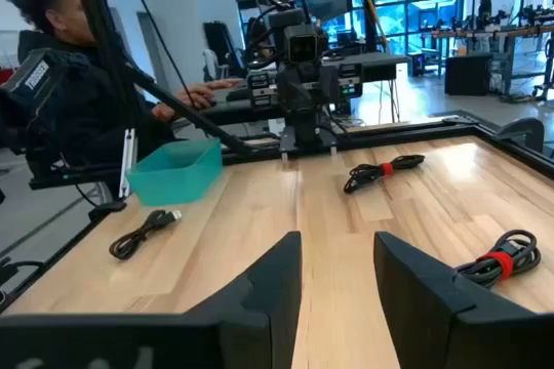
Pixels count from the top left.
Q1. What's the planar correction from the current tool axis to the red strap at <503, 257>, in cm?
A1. right by 17.2; down by 11.7

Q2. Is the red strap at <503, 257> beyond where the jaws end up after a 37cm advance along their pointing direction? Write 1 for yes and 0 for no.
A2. 0

